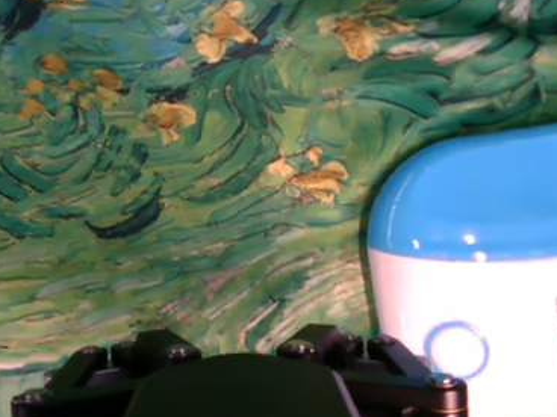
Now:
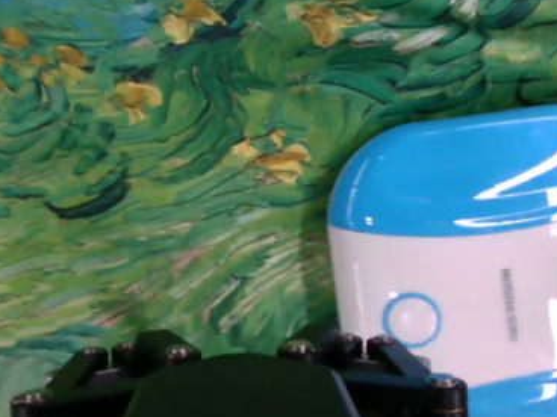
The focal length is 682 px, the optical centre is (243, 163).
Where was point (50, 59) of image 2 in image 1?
[87, 83]
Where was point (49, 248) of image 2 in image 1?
[90, 267]
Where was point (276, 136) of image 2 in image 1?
[312, 154]
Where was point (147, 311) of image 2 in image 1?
[182, 332]
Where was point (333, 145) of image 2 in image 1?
[373, 162]
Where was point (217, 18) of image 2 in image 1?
[248, 36]
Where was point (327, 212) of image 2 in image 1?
[367, 232]
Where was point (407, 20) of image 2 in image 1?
[448, 28]
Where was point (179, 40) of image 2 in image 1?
[211, 59]
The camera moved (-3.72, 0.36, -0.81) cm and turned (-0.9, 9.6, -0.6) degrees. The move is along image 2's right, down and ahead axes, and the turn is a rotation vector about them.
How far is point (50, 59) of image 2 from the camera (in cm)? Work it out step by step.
In image 1: (87, 83)
Lens distortion: small
Corrected for the turn = (87, 83) rotated by (0.9, -9.6, 0.6) degrees = (-39, 65)
Shift in x = -39 - 50 = -89 px
Pixels from centre = -39 - 243 = -282 px
Depth = (focal length * move right - pixels from centre * move ahead) / shift = (682 * (-3.72) - (-282) * (-0.81)) / (-89) = (-2537.04 - 228.42) / (-89) = -2765.46 / (-89) = 31.1 cm
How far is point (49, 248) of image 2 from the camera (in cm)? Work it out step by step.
In image 1: (90, 267)
Lens distortion: small
Corrected for the turn = (90, 267) rotated by (0.9, -9.6, 0.6) degrees = (-37, 259)
Shift in x = -37 - 49 = -86 px
Pixels from centre = -37 - 243 = -280 px
Depth = (focal length * move right - pixels from centre * move ahead) / shift = (682 * (-3.72) - (-280) * (-0.81)) / (-86) = (-2537.04 - 226.8) / (-86) = -2763.84 / (-86) = 32.1 cm
